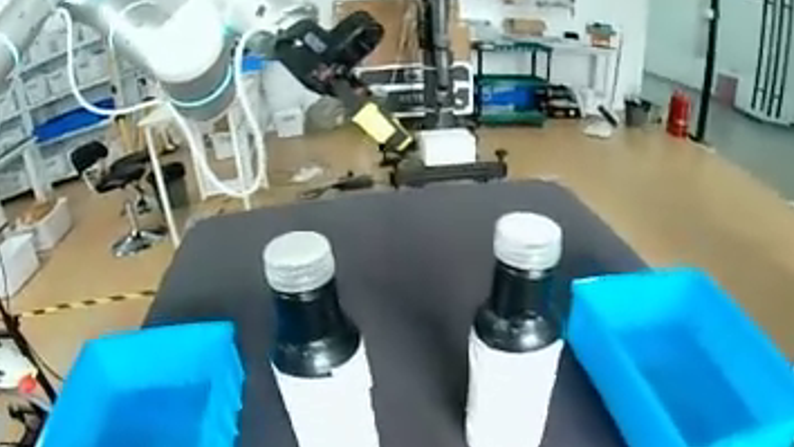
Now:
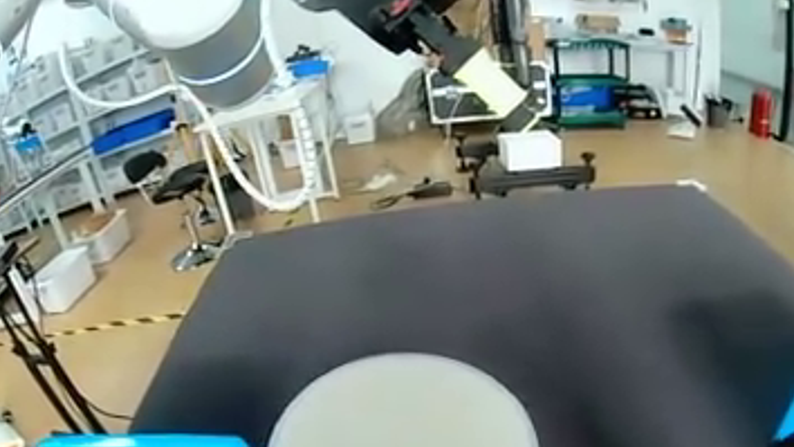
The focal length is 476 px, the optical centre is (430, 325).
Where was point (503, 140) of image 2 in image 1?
[422, 137]
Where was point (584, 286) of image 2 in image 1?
[447, 251]
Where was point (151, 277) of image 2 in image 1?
[93, 263]
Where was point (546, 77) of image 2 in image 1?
[468, 77]
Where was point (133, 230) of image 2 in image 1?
[73, 218]
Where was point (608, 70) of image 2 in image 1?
[531, 72]
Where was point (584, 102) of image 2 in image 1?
[505, 101]
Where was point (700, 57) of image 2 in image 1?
[620, 61]
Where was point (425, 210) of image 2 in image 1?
[348, 199]
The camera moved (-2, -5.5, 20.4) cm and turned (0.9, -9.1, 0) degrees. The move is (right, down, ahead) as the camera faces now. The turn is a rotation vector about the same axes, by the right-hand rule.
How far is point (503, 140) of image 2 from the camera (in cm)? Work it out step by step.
In image 1: (422, 137)
Lens distortion: too large to triangulate
Depth by eye ≈ 234.7 cm
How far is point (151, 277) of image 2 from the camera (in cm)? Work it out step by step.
In image 1: (93, 263)
Lens distortion: too large to triangulate
Depth by eye ≈ 228.9 cm
